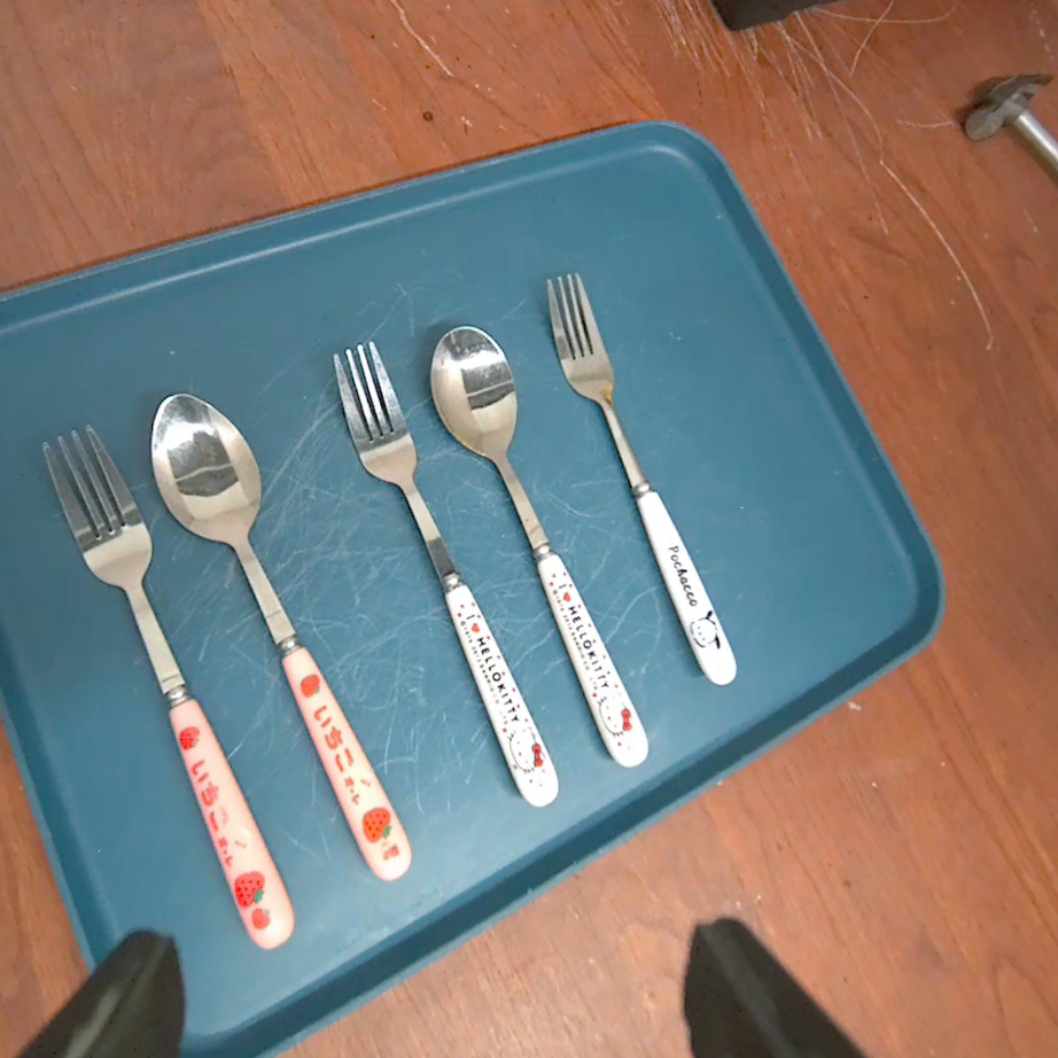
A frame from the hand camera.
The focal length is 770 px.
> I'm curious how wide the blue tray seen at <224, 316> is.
Around 274 mm, I'd say.
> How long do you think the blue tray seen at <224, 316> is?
around 386 mm
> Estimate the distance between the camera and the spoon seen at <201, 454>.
The spoon seen at <201, 454> sits about 280 mm away.
